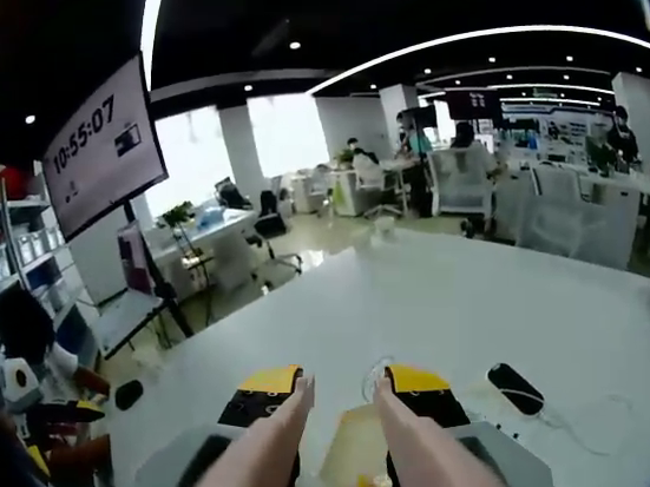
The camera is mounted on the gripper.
which of the cream container at (342, 460) and the spot at pixel (512, 166) does the camera see from farther away
Tell me briefly.
The spot at pixel (512, 166), by depth.
What is the depth value of the spot at pixel (277, 335)? Tell me briefly.
The depth is 55.1 centimetres.
From this vantage point, how far off is the spot at pixel (419, 159)? Tell me briefly.
365.7 centimetres.
What depth does the camera see the spot at pixel (452, 245) at? Tell me briefly.
About 75.3 centimetres from the camera.
The spot at pixel (536, 165) nearer to the lens than the spot at pixel (294, 379)?
no
